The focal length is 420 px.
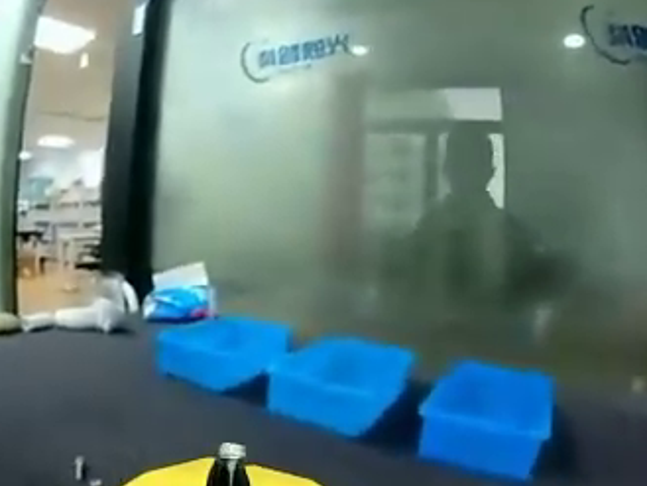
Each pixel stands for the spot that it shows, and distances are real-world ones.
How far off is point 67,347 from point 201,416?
29.2 cm

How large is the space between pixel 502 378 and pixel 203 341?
1.301 feet

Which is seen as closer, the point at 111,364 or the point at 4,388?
the point at 4,388

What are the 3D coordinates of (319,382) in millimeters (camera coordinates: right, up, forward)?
(-1, -132, 381)

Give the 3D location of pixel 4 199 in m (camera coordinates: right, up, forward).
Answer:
(-1.304, 0.205, 1.357)

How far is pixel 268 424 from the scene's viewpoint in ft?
1.25

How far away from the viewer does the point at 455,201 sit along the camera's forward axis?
609 mm

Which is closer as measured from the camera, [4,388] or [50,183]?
[4,388]

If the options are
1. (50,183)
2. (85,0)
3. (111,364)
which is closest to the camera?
(111,364)

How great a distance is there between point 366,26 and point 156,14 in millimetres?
606

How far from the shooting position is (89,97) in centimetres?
123.4

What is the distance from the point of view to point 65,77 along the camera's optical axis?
1297mm

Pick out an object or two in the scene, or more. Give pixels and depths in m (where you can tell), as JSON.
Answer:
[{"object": "loose hardware", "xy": [77, 469], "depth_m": 0.238}, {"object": "bins", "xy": [347, 376]}, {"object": "small silver screw", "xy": [229, 457]}]

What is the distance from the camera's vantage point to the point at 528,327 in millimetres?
555

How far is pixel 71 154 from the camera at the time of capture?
4.411 ft

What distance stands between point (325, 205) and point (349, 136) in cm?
12.5

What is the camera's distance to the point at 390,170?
0.66 m

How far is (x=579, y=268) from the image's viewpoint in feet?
1.70
